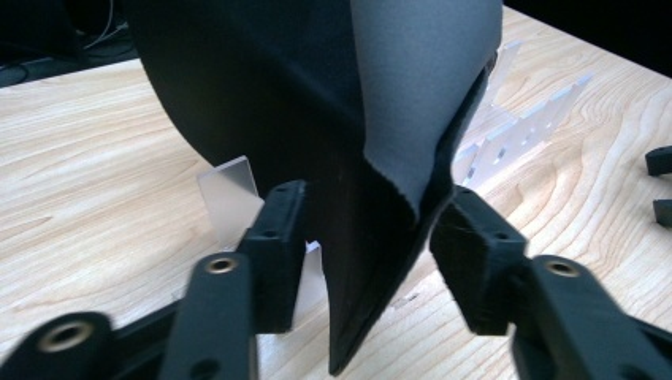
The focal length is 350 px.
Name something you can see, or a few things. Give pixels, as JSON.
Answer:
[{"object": "sheet", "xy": [301, 102]}, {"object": "clear slotted rack", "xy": [523, 132]}]

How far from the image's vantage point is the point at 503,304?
7.5 cm
